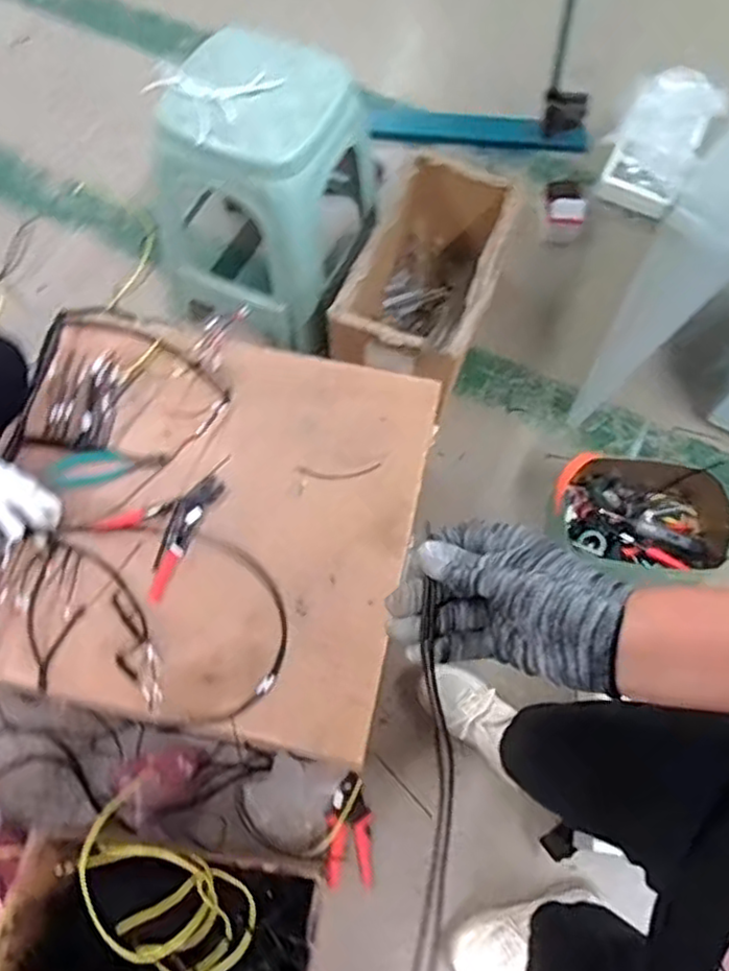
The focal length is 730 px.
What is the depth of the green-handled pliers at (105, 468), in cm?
114.0
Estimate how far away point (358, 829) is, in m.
1.18
